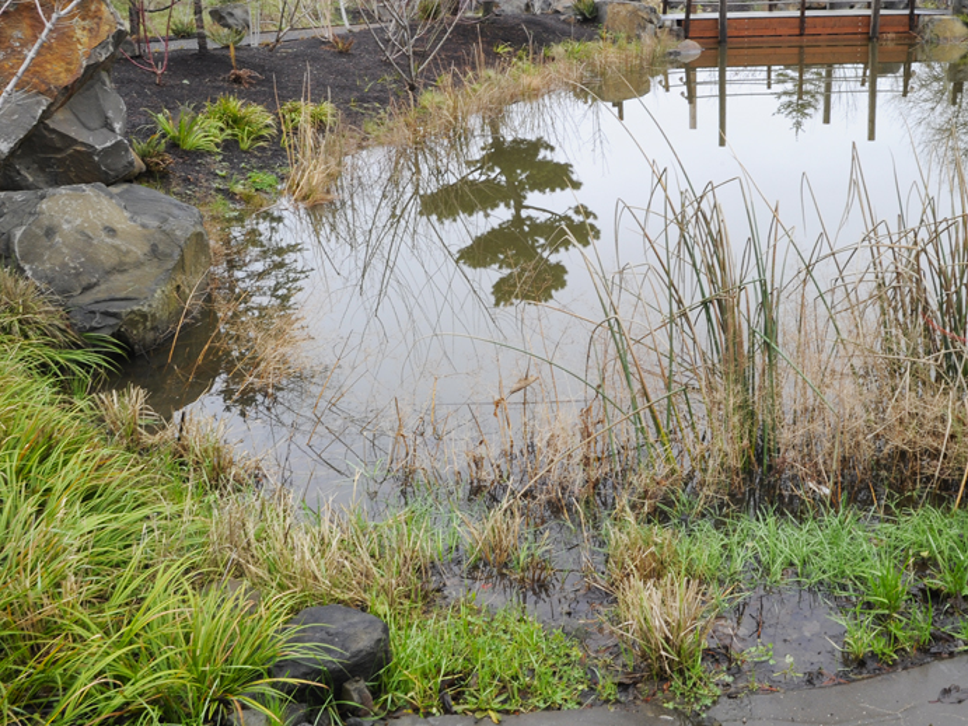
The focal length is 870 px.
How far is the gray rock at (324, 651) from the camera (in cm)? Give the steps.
Endpoints: (277, 661), (389, 661)
Actual span ≈ 26.4 cm
Apparent span = 389 - 277 = 112 px
Distance from the camera = focal length · actual span / apparent span = 870 · 26.4 / 112 = 205.1 cm
